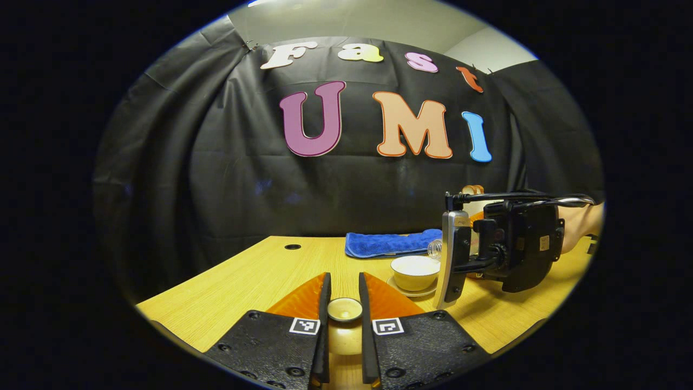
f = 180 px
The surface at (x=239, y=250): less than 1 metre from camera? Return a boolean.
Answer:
True
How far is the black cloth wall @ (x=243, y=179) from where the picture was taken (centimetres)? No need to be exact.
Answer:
About 58 centimetres.
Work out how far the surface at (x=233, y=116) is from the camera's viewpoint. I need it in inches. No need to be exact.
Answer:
About 21 inches.
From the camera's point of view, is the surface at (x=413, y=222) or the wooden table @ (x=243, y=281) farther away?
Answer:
The surface at (x=413, y=222).
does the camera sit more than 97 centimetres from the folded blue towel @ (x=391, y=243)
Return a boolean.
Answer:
False
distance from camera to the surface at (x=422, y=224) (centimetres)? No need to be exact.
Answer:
About 64 centimetres.
